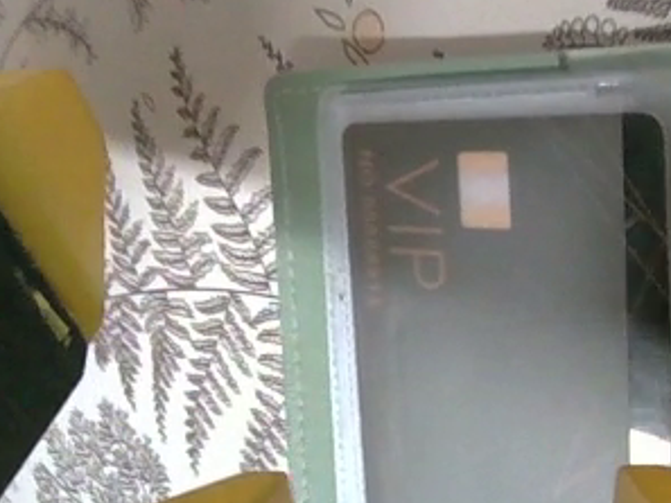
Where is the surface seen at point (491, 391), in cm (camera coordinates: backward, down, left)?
(-12.8, 2.0, -2.3)

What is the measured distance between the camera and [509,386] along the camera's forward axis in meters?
0.126

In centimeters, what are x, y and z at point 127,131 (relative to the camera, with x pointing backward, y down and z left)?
(-20.6, -2.8, 4.7)

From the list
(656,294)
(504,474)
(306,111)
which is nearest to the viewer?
(656,294)

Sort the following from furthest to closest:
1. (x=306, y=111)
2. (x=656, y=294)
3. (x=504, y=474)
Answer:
(x=306, y=111), (x=504, y=474), (x=656, y=294)

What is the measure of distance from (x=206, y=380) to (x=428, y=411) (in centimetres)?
7.3

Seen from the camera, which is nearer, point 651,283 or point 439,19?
point 651,283

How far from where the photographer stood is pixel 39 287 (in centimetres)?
10.8

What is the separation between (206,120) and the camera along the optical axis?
18.5 cm

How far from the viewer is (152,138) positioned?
7.87 inches

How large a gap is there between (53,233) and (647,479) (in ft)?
0.240

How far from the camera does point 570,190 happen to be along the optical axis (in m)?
0.114

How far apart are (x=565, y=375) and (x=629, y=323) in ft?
0.042

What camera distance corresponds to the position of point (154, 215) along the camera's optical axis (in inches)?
8.01

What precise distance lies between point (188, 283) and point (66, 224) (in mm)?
84

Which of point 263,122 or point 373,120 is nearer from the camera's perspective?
point 373,120

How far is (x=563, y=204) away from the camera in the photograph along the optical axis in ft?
0.377

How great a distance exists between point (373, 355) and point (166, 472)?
9.0cm

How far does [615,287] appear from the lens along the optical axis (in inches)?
4.39

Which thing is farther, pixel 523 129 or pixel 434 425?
pixel 434 425

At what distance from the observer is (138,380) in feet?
0.713

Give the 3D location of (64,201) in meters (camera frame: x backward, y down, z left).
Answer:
(-0.115, -0.006, 0.034)

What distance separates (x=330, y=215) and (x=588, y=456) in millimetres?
56
